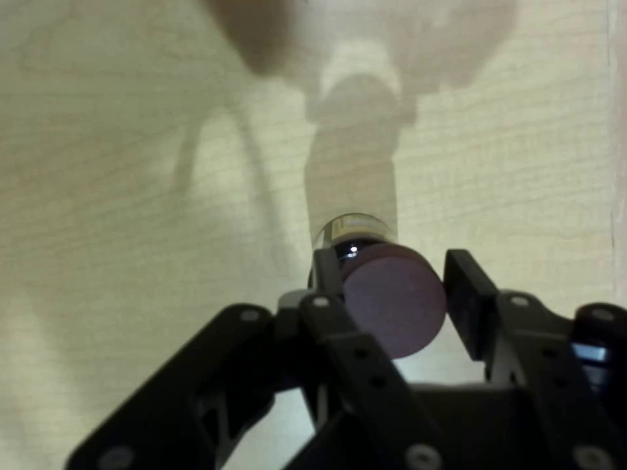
From where the camera is, is pixel (147, 405) the more distant one compared to the lid at (394, 305)? True or false?
=> False
Report the depth difference of pixel (507, 128) with respect to pixel (356, 364). Use meters.
=> I'd say 0.156 meters.
How far from the camera would you say pixel (291, 215) is, in meters?
=> 0.263 meters from the camera.
Distance of pixel (139, 320) from the lens, in meters?
=> 0.279 meters, roughly.
Estimate the distance that separates the lid at (394, 305) and pixel (1, 298). Use meters.
=> It comes to 0.242 meters.
What's the length of the vector from pixel (507, 128) to pixel (147, 405), in meters?
=> It comes to 0.226 meters.
Estimate the distance between the camera and pixel (1, 298). Use meters.
=> Around 0.279 meters.
If you stretched a string from pixel (356, 364) straight to pixel (291, 215), how long would it be, in meters?
=> It comes to 0.174 meters.
